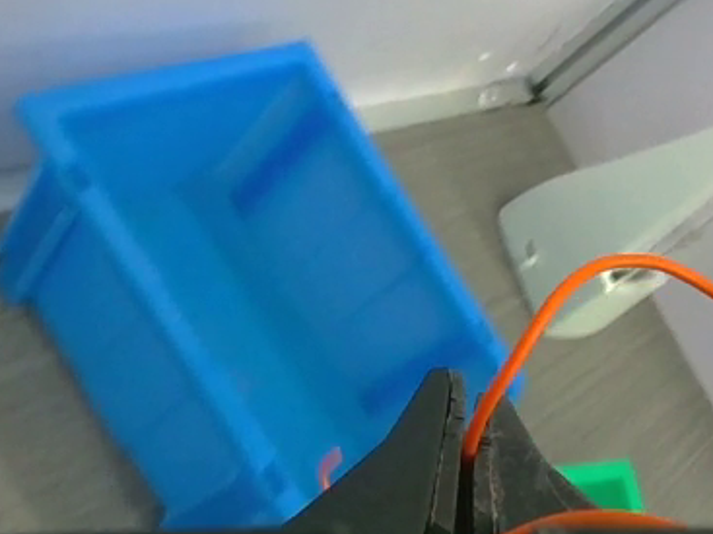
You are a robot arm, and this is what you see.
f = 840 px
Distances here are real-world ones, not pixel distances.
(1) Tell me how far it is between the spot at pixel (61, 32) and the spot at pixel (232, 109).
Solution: 8.4 cm
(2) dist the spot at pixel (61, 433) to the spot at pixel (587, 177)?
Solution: 36.5 cm
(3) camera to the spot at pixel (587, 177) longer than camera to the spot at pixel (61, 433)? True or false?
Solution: true
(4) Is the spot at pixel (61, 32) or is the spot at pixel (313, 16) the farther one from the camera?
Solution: the spot at pixel (313, 16)
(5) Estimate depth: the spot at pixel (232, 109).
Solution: 42.6 cm
